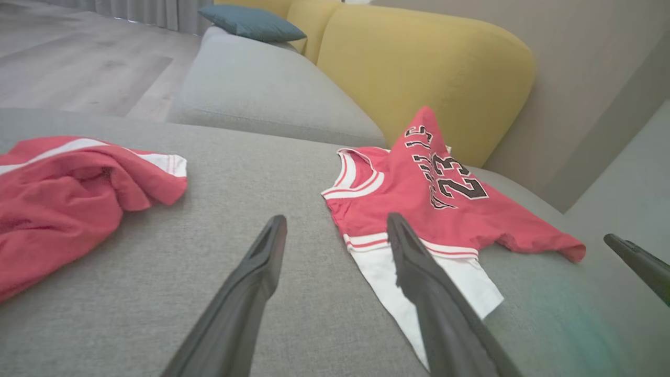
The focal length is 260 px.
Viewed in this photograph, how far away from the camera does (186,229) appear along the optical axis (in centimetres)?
21.4

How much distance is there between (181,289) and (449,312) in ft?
0.590

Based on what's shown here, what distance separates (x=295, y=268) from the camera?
21.5 centimetres

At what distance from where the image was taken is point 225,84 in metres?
0.621

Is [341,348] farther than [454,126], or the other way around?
[454,126]

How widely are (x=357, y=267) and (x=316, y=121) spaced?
488mm

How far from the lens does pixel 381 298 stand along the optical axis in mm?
214

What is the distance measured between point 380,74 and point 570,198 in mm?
720

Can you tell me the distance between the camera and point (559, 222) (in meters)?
0.494

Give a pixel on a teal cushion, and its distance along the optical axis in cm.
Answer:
(251, 23), 138.5 cm

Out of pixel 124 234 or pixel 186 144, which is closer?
pixel 124 234

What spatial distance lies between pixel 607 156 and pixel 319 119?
0.824 meters

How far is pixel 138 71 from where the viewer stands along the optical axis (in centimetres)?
149.6

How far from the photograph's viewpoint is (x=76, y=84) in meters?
1.162

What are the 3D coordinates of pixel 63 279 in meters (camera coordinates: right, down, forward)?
(-0.176, 0.052, 0.156)

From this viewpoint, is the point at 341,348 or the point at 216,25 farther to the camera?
the point at 216,25

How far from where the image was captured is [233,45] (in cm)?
103.5

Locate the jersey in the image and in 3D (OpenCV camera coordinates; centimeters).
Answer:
(445,209), at (15.1, 1.3, 35.1)

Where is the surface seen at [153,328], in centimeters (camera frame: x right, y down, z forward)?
(-11.3, 7.9, 15.3)
